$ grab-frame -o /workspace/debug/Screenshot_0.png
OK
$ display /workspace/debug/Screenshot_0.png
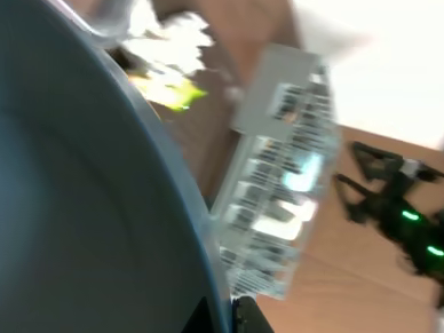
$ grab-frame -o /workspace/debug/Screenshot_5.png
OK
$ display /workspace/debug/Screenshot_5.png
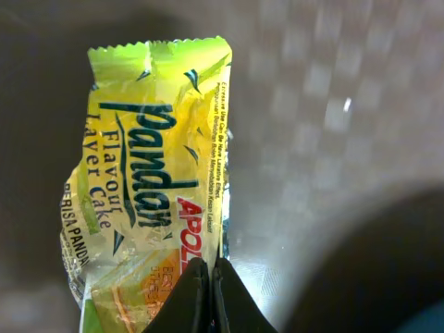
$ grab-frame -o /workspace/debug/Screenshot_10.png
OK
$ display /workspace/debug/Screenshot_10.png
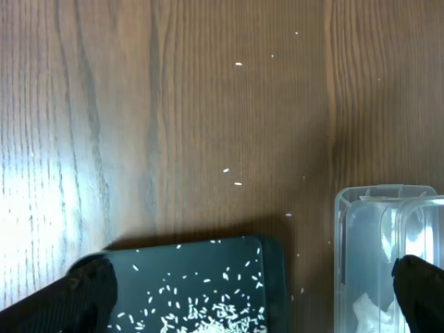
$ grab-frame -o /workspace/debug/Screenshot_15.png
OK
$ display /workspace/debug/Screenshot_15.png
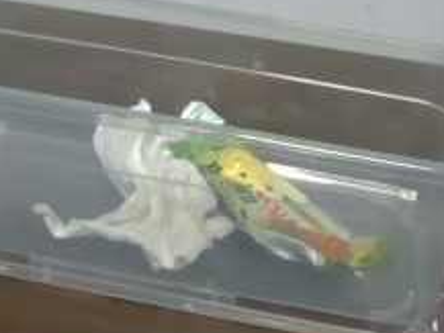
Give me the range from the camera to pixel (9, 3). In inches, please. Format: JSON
{"result_in": 15.7}
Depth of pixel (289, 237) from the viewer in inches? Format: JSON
{"result_in": 12.2}
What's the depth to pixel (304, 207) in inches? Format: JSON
{"result_in": 11.7}
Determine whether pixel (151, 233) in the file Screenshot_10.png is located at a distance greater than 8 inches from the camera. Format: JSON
{"result": true}
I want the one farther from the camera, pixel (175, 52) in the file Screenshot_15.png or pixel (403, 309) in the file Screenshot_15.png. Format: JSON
{"result": "pixel (175, 52) in the file Screenshot_15.png"}
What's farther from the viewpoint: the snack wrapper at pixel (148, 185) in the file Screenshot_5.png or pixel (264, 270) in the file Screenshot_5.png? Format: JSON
{"result": "pixel (264, 270) in the file Screenshot_5.png"}
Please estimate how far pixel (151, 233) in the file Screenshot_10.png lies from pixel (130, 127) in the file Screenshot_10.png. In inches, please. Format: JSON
{"result_in": 4.2}
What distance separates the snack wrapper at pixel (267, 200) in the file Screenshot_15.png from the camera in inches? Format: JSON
{"result_in": 11.8}
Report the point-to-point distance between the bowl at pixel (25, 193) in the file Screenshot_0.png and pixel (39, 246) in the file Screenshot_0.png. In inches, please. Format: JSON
{"result_in": 0.7}
